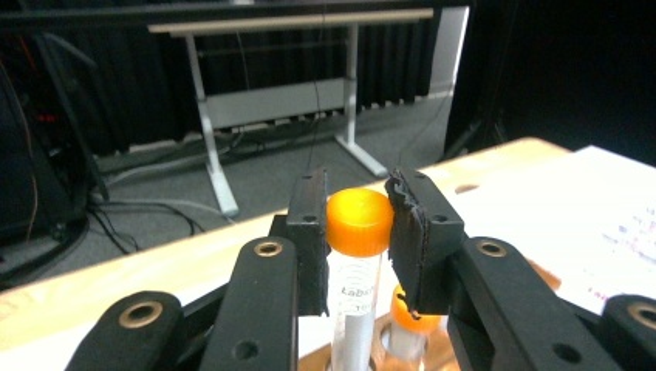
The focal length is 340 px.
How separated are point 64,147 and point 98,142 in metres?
0.55

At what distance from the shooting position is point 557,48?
111.3cm

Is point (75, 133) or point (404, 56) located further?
point (404, 56)

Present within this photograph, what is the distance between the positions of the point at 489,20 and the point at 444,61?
141.1cm

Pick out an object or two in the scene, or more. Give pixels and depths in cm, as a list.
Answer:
- orange-capped tube (358, 255): 9.4 cm

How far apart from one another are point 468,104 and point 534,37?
0.33 metres

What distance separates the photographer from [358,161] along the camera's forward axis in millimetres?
1779

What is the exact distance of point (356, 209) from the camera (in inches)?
3.75

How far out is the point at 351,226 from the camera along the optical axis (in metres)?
0.09

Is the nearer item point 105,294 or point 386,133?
point 105,294

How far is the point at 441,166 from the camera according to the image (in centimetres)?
53.0

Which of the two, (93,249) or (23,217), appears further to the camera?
(93,249)

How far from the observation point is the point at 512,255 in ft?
0.23

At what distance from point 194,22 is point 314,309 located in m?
1.03

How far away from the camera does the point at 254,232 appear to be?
1.295 ft

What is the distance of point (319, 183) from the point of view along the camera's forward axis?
100 mm

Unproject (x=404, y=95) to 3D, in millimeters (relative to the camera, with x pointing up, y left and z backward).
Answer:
(676, -567, -2490)

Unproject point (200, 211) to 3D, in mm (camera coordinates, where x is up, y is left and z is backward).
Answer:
(-106, 545, -1434)
